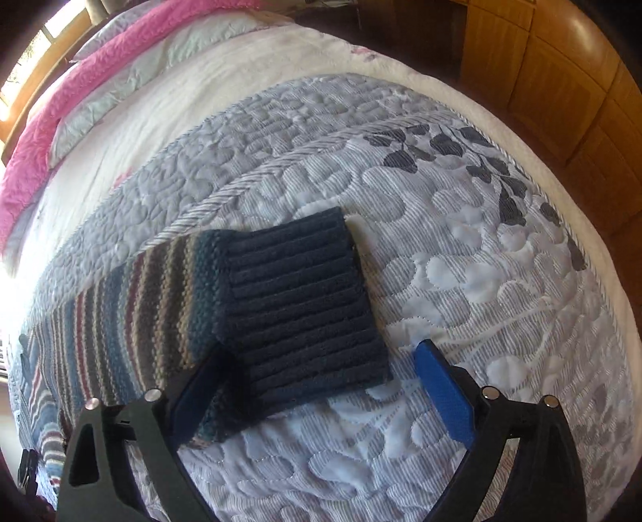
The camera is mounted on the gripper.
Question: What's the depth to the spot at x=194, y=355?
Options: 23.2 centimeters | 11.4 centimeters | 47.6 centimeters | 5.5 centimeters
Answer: 11.4 centimeters

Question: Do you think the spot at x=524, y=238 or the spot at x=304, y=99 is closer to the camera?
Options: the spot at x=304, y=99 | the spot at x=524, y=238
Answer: the spot at x=524, y=238

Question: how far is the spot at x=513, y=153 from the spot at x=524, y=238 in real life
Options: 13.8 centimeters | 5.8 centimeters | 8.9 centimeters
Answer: 8.9 centimeters

